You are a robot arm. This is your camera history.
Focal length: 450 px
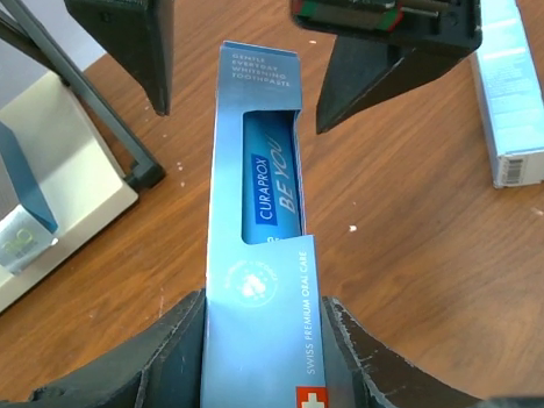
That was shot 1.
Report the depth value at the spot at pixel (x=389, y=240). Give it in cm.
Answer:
30.8
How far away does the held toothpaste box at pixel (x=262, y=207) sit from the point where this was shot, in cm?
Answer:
16.0
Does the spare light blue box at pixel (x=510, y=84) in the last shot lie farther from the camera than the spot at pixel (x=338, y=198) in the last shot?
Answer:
no
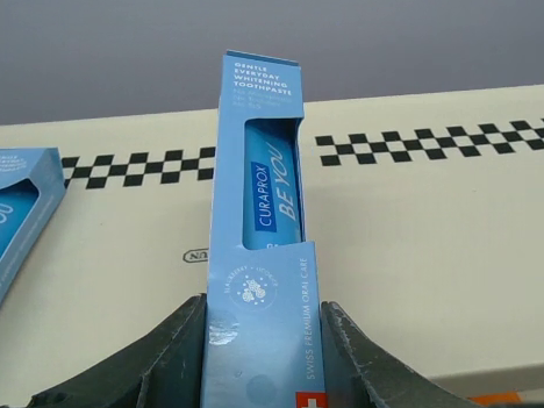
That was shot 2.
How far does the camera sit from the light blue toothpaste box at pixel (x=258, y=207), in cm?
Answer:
16.0
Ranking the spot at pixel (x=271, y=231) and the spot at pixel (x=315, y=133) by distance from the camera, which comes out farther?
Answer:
spot at pixel (x=315, y=133)
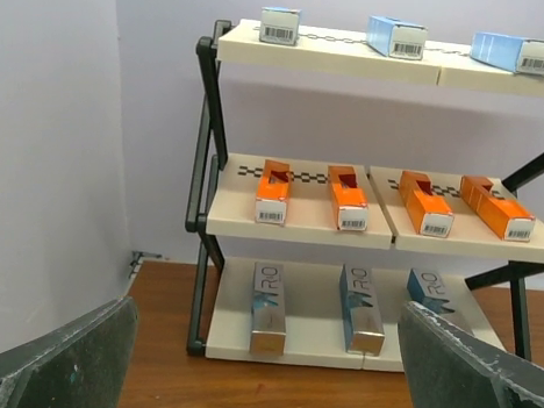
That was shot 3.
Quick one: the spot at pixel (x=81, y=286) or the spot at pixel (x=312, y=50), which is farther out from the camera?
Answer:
spot at pixel (x=81, y=286)
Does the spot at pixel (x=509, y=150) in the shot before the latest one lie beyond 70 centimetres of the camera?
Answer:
no
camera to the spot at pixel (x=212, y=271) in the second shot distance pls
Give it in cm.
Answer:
14.0
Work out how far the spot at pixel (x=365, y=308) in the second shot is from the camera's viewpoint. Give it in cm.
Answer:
21.0
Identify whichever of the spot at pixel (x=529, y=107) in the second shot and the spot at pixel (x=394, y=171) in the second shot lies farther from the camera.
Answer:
spot at pixel (x=529, y=107) in the second shot
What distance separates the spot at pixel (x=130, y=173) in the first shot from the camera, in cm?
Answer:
41.3
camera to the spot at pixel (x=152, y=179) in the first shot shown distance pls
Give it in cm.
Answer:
41.2
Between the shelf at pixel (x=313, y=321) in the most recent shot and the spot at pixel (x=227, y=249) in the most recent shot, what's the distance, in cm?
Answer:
26.2
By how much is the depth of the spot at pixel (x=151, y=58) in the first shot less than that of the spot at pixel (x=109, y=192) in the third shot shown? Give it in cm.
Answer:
62.4
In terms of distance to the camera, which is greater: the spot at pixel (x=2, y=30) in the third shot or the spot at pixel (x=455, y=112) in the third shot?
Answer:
spot at pixel (x=455, y=112) in the third shot
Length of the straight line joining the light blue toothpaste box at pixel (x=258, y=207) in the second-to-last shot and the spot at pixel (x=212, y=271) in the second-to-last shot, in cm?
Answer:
3.1
